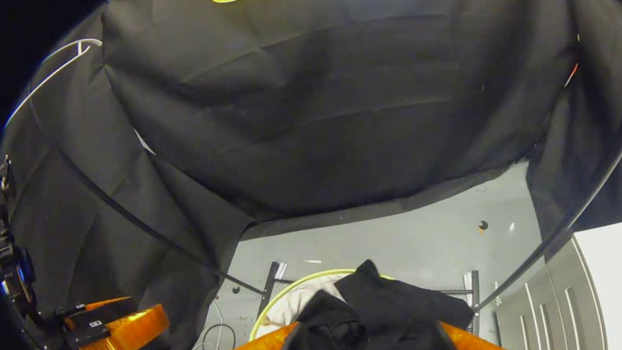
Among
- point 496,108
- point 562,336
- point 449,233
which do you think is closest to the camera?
point 562,336

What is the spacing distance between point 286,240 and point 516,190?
1.222 m

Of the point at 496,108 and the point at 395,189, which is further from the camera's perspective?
the point at 395,189

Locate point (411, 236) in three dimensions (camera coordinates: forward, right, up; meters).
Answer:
(1.032, 0.445, -0.308)

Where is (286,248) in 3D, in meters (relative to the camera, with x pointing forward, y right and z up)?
(1.260, -0.135, -0.424)

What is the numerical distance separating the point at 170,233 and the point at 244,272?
1.553 feet

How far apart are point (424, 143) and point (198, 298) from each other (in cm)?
135.9

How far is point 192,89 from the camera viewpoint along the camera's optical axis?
79.4cm

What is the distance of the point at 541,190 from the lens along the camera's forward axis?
813 millimetres

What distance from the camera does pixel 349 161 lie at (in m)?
1.008

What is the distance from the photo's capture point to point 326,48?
70.1cm

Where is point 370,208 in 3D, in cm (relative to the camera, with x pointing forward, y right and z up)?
(123.1, 29.9, -18.7)

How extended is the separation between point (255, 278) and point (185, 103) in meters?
0.983

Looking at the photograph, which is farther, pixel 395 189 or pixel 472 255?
pixel 395 189

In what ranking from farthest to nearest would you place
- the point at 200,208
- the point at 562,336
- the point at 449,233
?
1. the point at 200,208
2. the point at 449,233
3. the point at 562,336

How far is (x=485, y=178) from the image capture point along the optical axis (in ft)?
3.392

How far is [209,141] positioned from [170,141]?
0.177m

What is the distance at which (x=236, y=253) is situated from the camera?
4.540 feet

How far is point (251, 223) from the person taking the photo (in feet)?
4.283

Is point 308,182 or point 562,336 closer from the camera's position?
point 562,336

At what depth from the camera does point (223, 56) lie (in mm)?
728

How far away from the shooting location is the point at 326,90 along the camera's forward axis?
80.1cm

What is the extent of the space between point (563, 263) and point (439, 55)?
74.6cm
